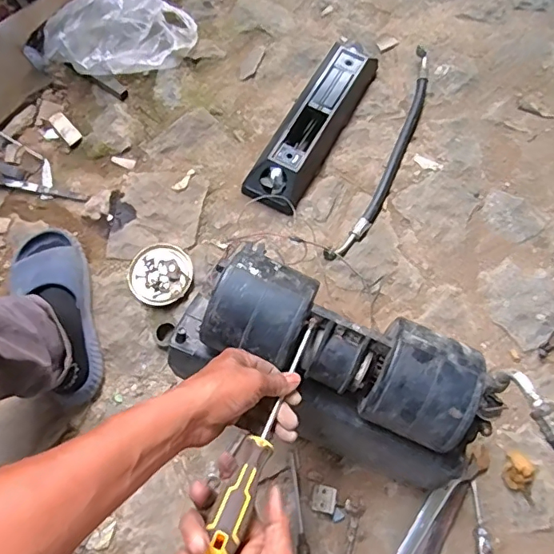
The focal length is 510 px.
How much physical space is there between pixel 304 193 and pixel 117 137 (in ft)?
1.20

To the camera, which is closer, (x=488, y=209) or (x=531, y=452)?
(x=531, y=452)

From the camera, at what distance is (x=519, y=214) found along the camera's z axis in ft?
3.13

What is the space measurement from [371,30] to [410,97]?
190 millimetres

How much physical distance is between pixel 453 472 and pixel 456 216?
49.1 cm

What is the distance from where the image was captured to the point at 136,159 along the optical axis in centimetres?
95.2

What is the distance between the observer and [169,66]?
1.02m

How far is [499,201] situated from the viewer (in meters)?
0.96

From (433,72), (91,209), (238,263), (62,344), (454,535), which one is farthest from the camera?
(433,72)

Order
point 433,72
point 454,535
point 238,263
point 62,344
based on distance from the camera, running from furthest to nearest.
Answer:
point 433,72 → point 454,535 → point 62,344 → point 238,263

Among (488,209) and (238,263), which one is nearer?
(238,263)

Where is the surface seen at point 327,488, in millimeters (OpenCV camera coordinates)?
(74, 313, 760)

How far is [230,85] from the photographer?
1.03 m

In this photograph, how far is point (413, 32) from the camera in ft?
3.60

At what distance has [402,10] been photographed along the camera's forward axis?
1.11 m

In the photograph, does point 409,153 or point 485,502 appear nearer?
point 485,502

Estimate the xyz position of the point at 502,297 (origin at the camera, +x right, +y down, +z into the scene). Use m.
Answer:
(0.390, 0.036, 0.888)

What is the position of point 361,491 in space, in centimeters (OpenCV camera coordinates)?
(12.9, 32.6, 78.2)

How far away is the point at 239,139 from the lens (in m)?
0.98

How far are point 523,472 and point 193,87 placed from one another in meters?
0.89

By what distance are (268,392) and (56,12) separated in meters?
0.87

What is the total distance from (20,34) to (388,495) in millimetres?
998

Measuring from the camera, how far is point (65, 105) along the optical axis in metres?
1.01
